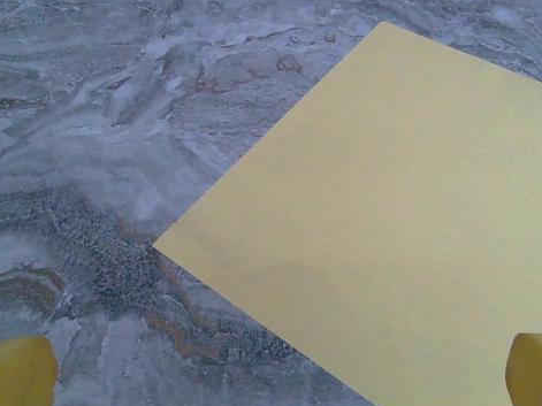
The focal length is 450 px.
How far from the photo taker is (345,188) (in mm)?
193

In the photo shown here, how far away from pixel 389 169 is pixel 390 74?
0.07 meters

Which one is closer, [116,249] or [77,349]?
[77,349]

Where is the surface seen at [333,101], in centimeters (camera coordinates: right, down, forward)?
(3.1, -5.1, 22.4)

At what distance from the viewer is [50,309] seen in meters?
0.16

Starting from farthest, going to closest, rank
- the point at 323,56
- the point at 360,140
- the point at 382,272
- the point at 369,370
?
the point at 323,56, the point at 360,140, the point at 382,272, the point at 369,370

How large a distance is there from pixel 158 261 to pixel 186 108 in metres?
0.09

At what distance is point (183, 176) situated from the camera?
196 mm

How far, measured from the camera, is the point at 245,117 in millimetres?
218

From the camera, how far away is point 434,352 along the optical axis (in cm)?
15.2

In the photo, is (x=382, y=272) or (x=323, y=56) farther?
(x=323, y=56)

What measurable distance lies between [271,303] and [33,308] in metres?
0.08

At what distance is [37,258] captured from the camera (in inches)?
6.78

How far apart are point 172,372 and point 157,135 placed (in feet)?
0.36

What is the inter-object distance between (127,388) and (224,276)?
4.9 centimetres

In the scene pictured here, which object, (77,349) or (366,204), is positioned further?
(366,204)

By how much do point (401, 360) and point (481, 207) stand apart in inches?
3.00

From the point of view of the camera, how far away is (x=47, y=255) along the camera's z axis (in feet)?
0.57

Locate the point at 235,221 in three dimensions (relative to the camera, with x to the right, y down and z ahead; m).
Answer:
(-0.014, 0.007, 0.183)

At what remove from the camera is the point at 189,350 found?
15.2 cm

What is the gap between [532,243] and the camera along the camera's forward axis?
0.18 metres

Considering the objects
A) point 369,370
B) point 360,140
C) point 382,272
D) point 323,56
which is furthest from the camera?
point 323,56

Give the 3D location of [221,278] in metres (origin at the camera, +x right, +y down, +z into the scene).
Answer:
(-0.018, 0.028, 0.168)
